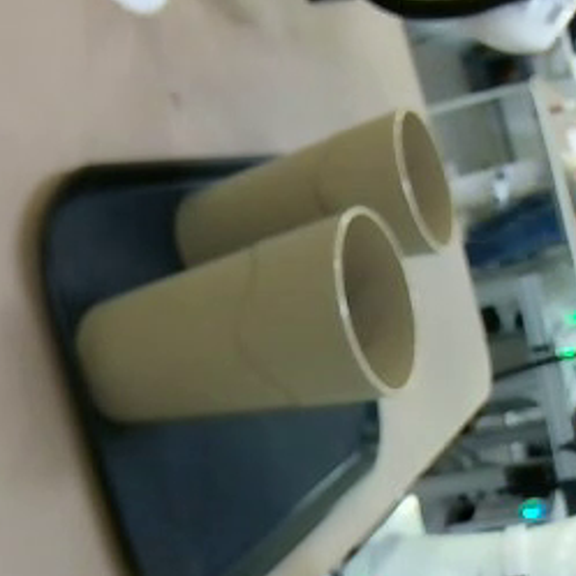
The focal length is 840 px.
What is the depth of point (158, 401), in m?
0.405
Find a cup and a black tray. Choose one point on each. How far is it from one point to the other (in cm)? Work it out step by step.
Cup: pixel (301, 318), depth ≈ 34.5 cm
Black tray: pixel (213, 496), depth ≈ 50.6 cm
Difference across the image ≈ 11.4 cm
Depth difference = 50.6 − 34.5 = 16.1 cm
Distance = √(difference across the image² + depth difference²) = √(11.4² + 16.1²) = 19.7 cm
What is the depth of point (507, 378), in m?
2.474
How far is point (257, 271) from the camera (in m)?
0.362
